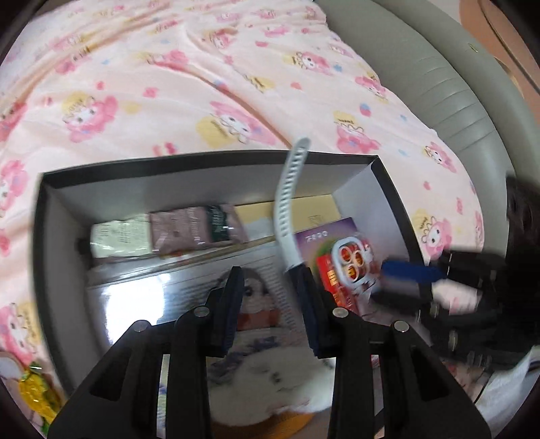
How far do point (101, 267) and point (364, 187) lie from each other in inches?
10.69

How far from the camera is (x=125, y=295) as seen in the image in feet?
0.38

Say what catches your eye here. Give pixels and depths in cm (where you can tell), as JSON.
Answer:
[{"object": "tube", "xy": [162, 230], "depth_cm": 14.2}, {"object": "black box", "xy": [44, 236]}, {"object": "grey padded headboard", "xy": [456, 111]}, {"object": "cartoon picture book", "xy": [189, 290], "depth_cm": 13.7}, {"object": "white strap", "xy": [287, 203]}]

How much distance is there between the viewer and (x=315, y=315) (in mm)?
77

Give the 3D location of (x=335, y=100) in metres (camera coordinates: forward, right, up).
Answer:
(0.316, 0.120, 0.216)

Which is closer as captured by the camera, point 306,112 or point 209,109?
point 209,109

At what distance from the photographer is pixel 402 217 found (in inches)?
7.33

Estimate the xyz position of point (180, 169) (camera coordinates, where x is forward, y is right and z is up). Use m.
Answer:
(0.114, -0.053, 0.031)

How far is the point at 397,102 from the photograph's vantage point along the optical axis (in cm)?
37.2

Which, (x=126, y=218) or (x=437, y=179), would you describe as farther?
(x=437, y=179)

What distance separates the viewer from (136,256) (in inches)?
4.99

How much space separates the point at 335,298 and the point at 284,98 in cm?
29.2

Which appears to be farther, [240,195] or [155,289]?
[240,195]

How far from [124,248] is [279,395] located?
149 millimetres

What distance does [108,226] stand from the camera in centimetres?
12.3

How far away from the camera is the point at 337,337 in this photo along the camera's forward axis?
0.07m

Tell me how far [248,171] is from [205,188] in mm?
34

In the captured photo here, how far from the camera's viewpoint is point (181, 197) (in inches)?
5.68
